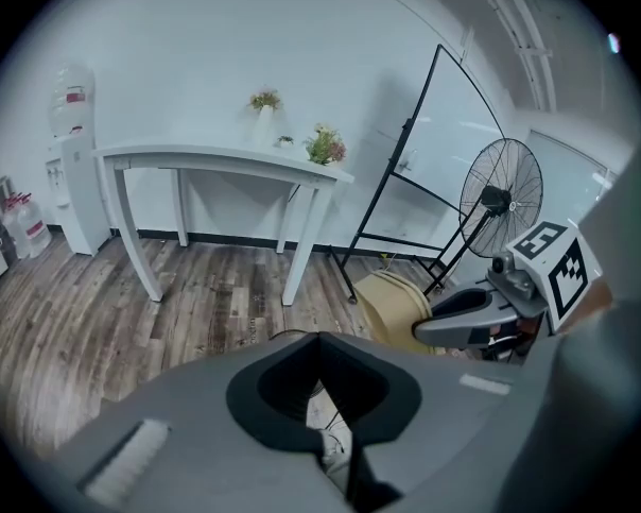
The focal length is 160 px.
| depth reading for pixel (213, 227) | 104.3 centimetres |
| pixel (422, 349) observed depth | 15.3 centimetres |
| more remote of pixel (388, 216) and pixel (228, 255) | Pixel (388, 216) |
| depth at pixel (277, 238) | 125.6 centimetres |
| camera depth of pixel (283, 214) | 113.6 centimetres |
| sensor-to-pixel (362, 178) distance | 111.8 centimetres |
| pixel (362, 178) to pixel (213, 227) straight line | 117.0 centimetres |
| pixel (277, 238)–pixel (388, 216) distance | 102.3 centimetres |
